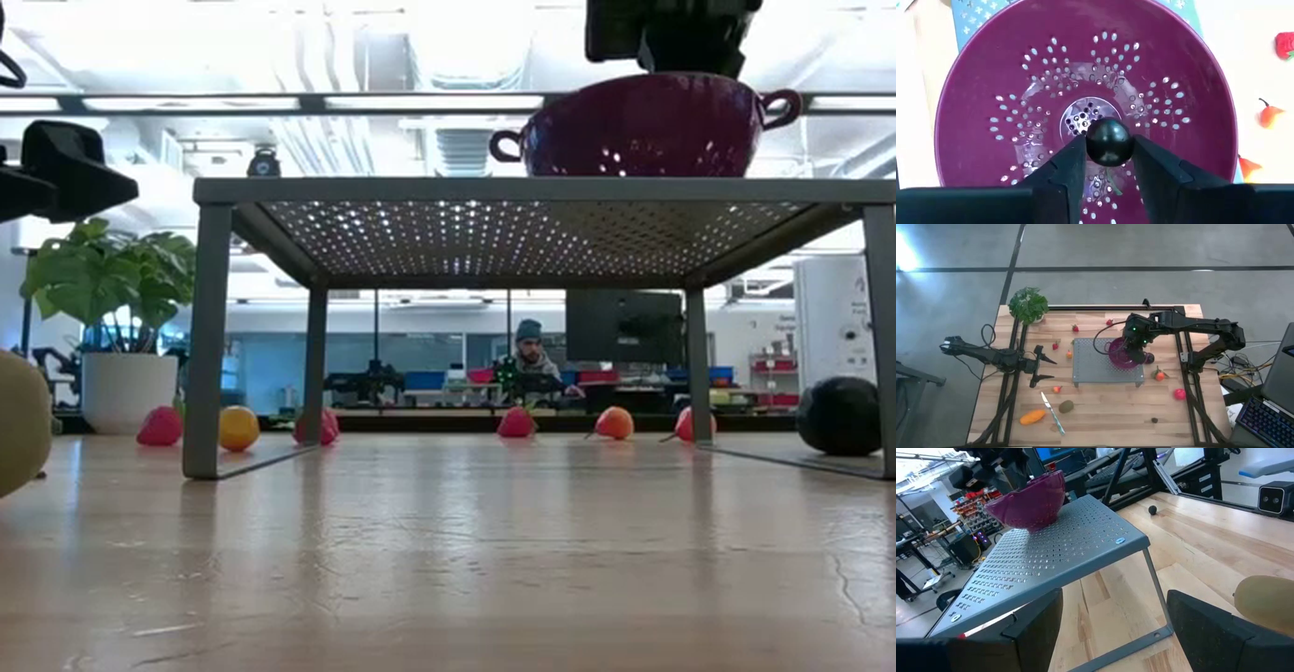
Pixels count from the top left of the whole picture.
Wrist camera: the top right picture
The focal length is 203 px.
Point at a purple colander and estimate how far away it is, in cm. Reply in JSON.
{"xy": [1082, 81], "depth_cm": 15.3}
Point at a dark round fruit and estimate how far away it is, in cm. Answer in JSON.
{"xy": [1108, 140], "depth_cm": 9.9}
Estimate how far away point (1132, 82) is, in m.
0.140
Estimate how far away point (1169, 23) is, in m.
0.103
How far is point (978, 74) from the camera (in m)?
0.123
